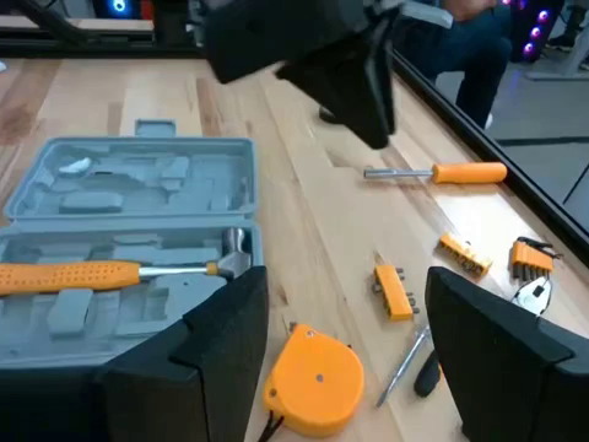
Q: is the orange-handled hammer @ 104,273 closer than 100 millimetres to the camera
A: no
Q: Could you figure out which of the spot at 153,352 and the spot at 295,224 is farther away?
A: the spot at 295,224
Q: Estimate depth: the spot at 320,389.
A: 242 millimetres
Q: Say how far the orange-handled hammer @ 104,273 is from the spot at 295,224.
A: 164 millimetres
